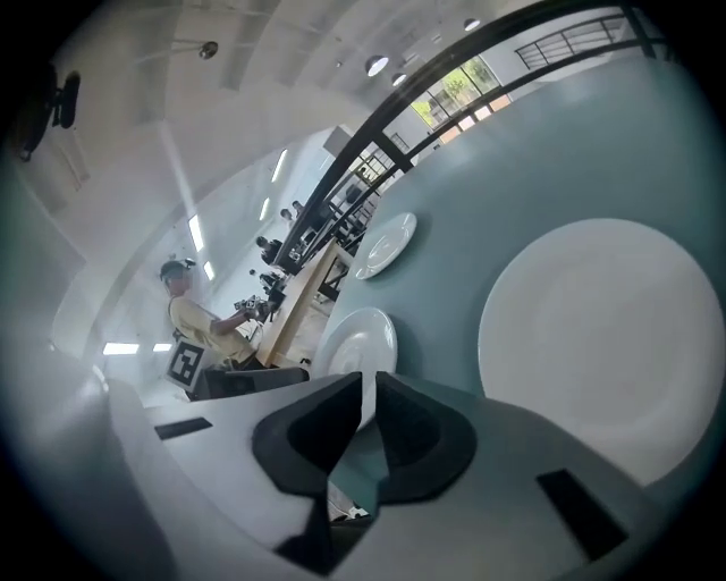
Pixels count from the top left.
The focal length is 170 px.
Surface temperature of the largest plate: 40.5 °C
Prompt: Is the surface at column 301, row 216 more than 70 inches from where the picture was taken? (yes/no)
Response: No.

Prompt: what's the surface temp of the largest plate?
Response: The largest plate's surface is at 40.5 °C.

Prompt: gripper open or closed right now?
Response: Nearly closed, small gap

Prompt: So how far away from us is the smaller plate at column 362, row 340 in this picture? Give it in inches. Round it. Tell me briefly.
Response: 8 inches.

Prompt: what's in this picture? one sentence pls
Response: A fisheye view past a gripper's dark fingertips shows white plates on a blue-green surface, with a person in a yellow top and a cap in the room behind.

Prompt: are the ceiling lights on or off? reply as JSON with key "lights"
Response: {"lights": "on"}

